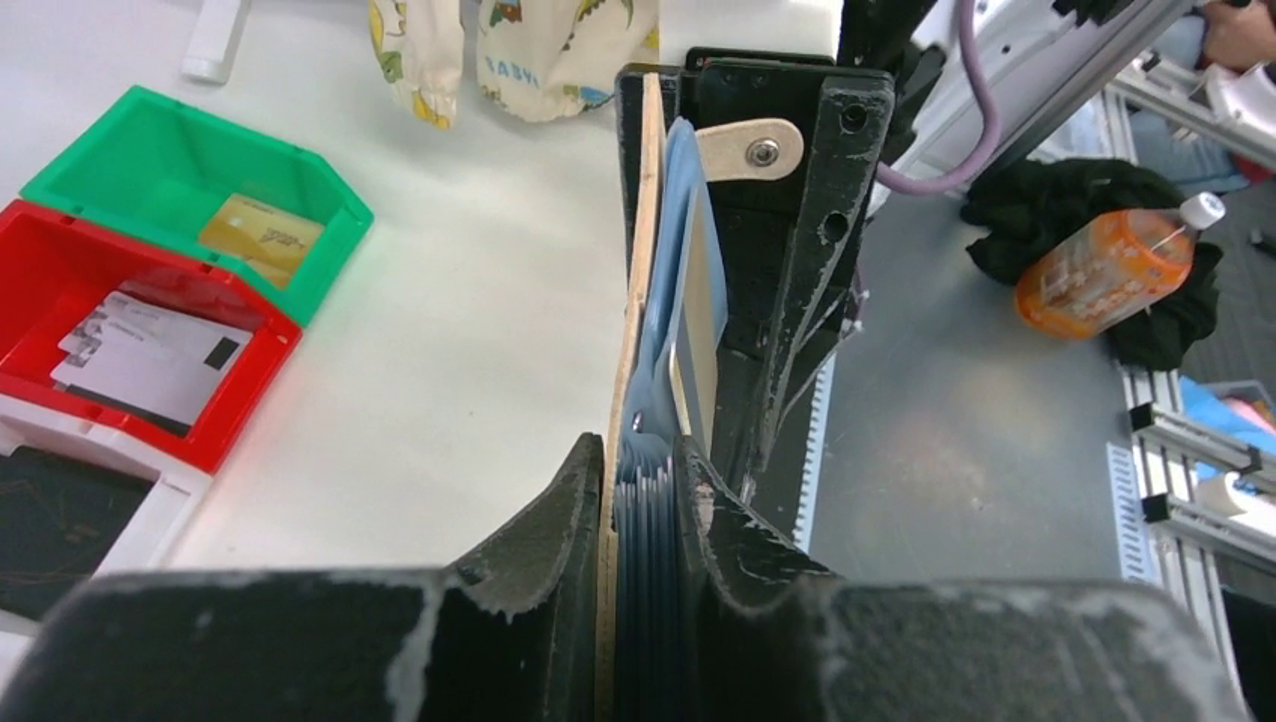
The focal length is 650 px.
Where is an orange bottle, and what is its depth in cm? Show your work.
Position in the image: (1118, 266)
Opposite edges: (1097, 219), (1149, 305)
Size in the image = √((1149 - 1097)² + (305 - 219)²) = 100 px
Physical size ≈ 10.6 cm
Distance = focal length · physical size / size in the image = 650 · 10.6 / 100 = 68.9 cm
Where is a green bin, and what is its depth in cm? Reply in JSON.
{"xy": [157, 164], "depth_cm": 51.7}
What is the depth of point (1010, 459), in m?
0.666
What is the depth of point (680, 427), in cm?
14.8
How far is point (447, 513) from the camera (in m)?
0.484
